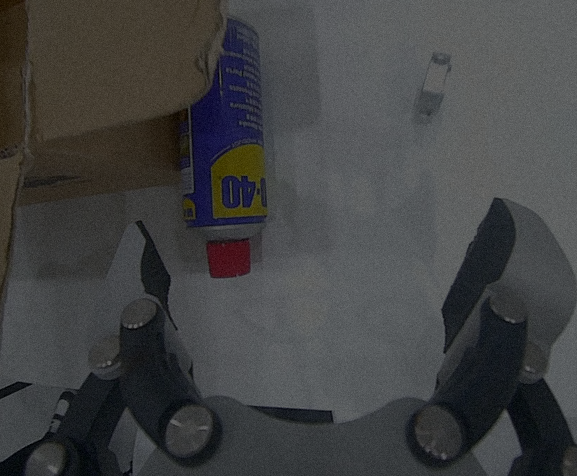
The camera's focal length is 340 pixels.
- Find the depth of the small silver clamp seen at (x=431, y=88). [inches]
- 8.2 inches
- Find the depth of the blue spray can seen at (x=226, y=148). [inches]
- 9.7 inches
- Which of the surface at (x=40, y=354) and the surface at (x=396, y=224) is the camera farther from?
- the surface at (x=40, y=354)
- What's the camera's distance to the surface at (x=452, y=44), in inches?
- 9.3 inches
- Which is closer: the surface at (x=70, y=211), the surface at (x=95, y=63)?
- the surface at (x=95, y=63)
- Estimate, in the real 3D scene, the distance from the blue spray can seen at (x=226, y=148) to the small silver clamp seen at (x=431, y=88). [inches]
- 5.9 inches
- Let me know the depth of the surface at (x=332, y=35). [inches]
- 10.4 inches
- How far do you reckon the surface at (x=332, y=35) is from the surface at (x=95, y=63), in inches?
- 7.7 inches
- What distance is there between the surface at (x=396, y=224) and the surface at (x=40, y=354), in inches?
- 15.4 inches
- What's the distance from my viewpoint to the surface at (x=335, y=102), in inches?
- 10.7 inches
